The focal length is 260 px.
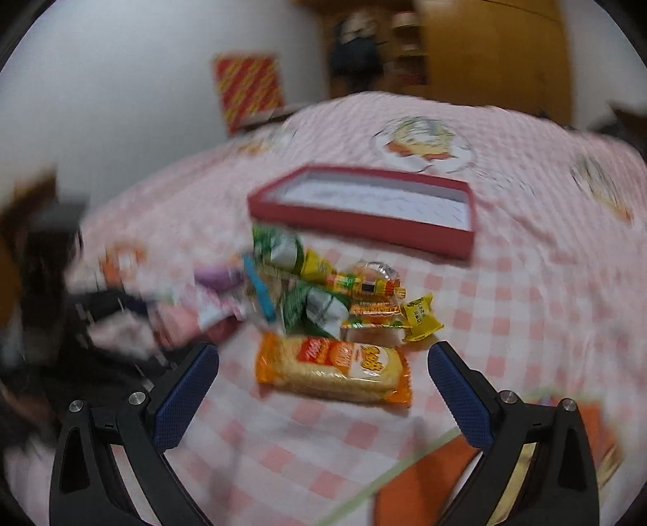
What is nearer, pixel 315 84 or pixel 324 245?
pixel 324 245

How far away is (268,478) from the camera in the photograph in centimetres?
10.4

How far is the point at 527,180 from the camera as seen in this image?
39.2 centimetres

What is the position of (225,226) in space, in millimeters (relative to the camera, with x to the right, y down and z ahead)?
(-135, -50, 332)

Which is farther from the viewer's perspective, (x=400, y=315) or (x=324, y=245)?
(x=324, y=245)

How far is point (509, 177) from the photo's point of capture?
1.337 feet

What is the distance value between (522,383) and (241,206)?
1.298ft

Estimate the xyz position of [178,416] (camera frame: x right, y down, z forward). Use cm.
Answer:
(-5.0, 5.2, 6.5)

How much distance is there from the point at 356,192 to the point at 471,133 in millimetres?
476

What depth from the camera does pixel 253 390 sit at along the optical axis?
0.15m

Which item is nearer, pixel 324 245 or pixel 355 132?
pixel 324 245

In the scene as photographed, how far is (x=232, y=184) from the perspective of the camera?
0.49 metres

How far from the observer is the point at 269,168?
0.55m

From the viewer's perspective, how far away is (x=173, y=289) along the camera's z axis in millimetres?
215

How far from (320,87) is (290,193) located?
332.2cm

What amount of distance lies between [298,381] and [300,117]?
97.3cm

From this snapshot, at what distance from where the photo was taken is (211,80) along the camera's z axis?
151.8 centimetres

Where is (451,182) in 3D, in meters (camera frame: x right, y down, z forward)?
(0.198, -0.126, 0.345)

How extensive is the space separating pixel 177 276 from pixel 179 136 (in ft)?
5.88

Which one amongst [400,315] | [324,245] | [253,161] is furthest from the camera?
[253,161]

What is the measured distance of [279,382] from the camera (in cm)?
14.2

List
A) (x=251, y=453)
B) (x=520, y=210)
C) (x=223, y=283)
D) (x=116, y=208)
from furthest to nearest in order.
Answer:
(x=116, y=208), (x=520, y=210), (x=223, y=283), (x=251, y=453)

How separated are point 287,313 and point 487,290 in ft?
0.57
